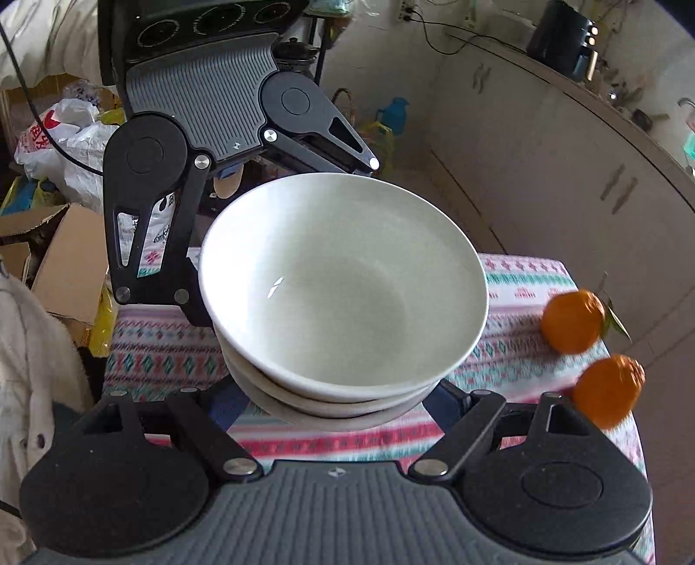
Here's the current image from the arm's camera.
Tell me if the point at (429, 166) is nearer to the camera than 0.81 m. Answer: Nope.
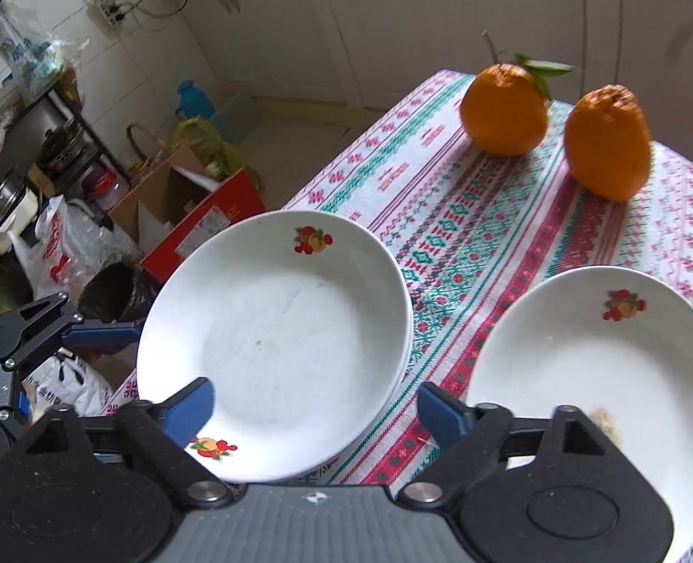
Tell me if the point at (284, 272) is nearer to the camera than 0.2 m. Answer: Nope.
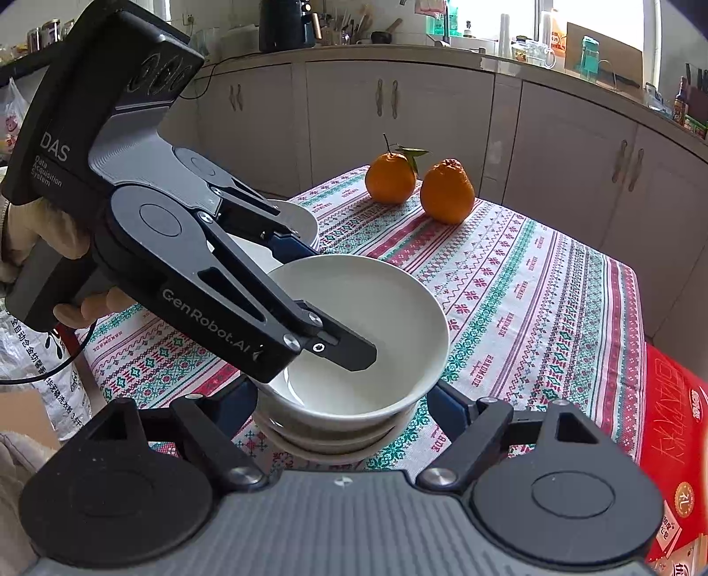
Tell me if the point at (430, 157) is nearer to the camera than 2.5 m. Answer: Yep.
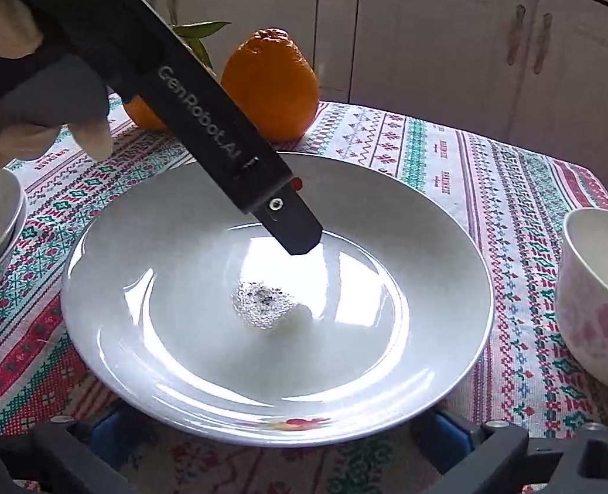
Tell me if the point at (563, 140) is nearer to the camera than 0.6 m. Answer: Nope.
